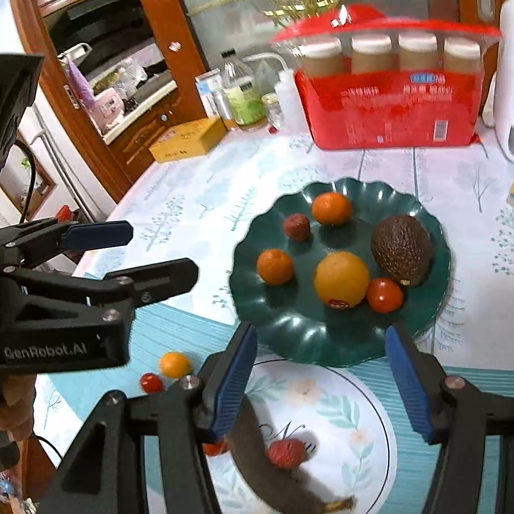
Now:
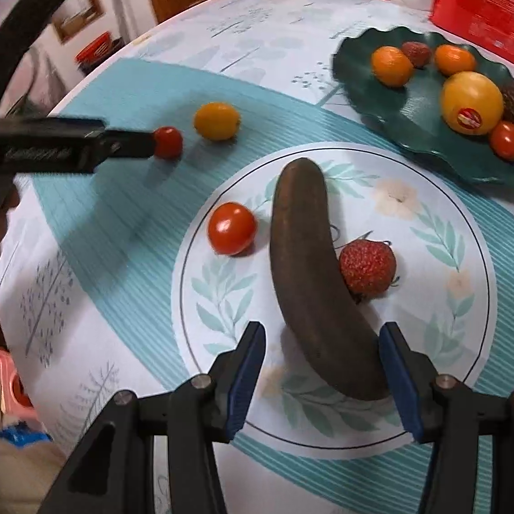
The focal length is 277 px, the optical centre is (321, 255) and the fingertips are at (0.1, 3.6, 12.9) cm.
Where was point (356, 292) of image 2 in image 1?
[284, 468]
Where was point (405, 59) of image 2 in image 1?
[281, 255]
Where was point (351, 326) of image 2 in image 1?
[286, 493]
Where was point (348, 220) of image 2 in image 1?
[275, 417]
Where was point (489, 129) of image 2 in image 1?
[362, 298]
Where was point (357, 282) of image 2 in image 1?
[281, 465]
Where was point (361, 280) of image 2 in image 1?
[283, 464]
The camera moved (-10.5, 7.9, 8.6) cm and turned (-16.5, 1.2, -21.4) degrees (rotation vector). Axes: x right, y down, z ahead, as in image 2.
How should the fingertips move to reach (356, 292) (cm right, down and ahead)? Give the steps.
Match in image 1: (284, 468)
Lens distortion: too large to triangulate
Depth ≈ 13.6 cm
Right of the camera = (x - centre x) · depth / focal length = (356 - 321) · 13.6 / 277 = 1.7 cm
Down from the camera = (y - centre y) · depth / focal length = (292 - 255) · 13.6 / 277 = 1.8 cm
Offset = (right, down, depth) - fingertips = (1.7, 1.8, 13.6) - (0.1, 3.6, 12.9) = (1.6, -1.8, 0.7) cm
Between the fingers? maybe
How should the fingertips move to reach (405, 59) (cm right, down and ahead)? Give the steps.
Match in image 1: (281, 255)
Lens distortion: too large to triangulate
Depth ≈ 18.6 cm
Right of the camera ≈ 7.2 cm
Down from the camera ≈ -16.9 cm
Offset = (right, down, depth) - fingertips = (7.2, -16.9, 18.6) - (0.1, 3.6, 12.9) = (7.1, -20.5, 5.7) cm
Between the fingers? no
